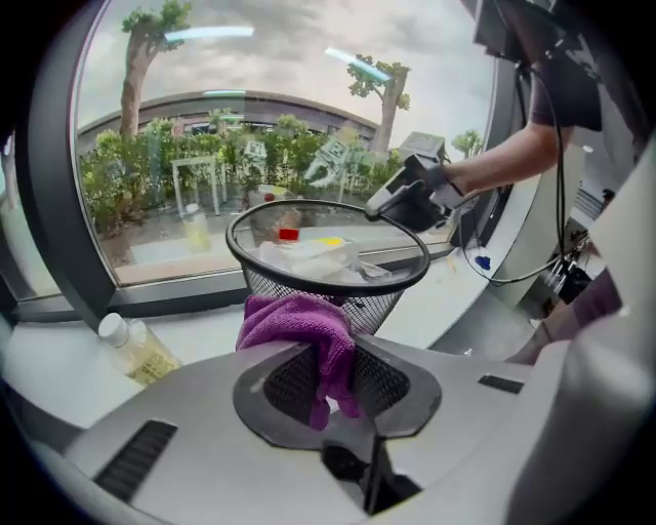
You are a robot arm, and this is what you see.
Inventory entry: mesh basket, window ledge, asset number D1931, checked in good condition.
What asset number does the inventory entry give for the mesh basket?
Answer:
The asset number given for the mesh basket is D1931.
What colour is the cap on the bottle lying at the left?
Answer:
White
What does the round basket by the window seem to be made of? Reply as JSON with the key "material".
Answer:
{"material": "metal mesh"}
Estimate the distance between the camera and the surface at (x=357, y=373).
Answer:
About 9.1cm from the camera.
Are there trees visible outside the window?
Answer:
Yes, there are.
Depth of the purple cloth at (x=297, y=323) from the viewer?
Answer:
It's roughly 9.2cm from the lens.
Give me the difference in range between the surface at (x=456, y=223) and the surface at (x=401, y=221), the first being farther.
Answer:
It's 54.0cm deeper.
